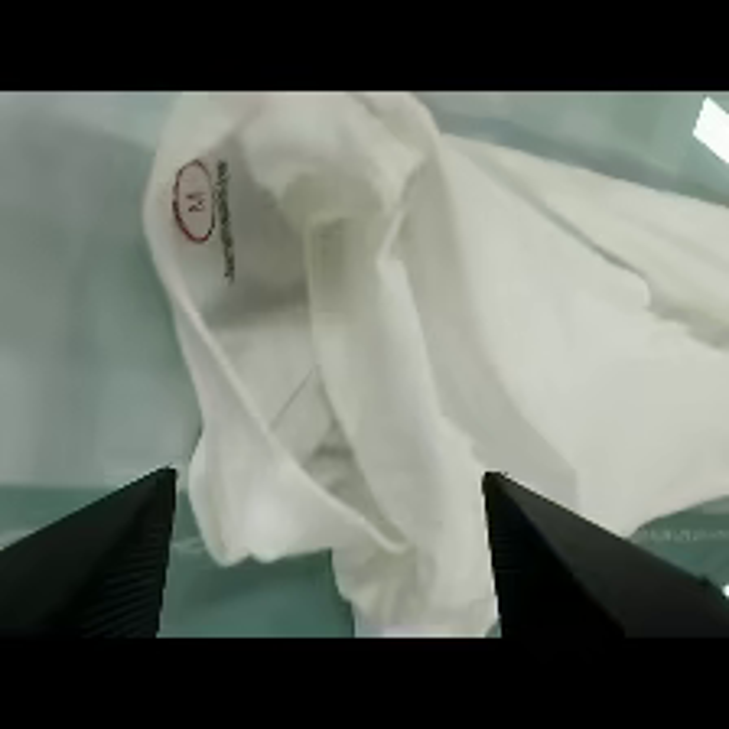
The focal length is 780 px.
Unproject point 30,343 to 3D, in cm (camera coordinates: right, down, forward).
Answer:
(-8.6, -0.9, 21.7)

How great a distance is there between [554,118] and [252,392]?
185 millimetres

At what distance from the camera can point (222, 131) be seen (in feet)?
0.781

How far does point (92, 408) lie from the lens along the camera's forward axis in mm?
234

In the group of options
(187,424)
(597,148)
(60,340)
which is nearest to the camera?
(60,340)

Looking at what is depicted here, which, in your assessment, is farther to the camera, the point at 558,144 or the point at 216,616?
the point at 558,144

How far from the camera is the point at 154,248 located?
9.20 inches

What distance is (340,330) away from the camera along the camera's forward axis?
28.7cm

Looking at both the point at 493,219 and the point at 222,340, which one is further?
the point at 493,219

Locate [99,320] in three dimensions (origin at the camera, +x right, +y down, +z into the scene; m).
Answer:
(-0.070, -0.016, 0.228)

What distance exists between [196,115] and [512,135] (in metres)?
0.150

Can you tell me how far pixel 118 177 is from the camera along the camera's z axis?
0.221m

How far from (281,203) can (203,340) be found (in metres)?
0.053

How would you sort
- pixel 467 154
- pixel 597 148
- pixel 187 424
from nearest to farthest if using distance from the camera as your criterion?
pixel 187 424 → pixel 467 154 → pixel 597 148

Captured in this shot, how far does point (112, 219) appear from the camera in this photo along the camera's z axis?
22.3 centimetres

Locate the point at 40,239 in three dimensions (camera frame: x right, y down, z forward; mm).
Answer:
(-81, -37, 211)

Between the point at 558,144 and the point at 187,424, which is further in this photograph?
the point at 558,144

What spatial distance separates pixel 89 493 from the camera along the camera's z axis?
241 millimetres

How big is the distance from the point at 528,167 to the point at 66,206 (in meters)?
0.204

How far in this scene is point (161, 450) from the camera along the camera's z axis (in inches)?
10.00

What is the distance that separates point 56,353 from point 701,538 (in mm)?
524

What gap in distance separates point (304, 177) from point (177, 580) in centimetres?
14.5

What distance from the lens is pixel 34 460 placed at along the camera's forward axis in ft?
0.743
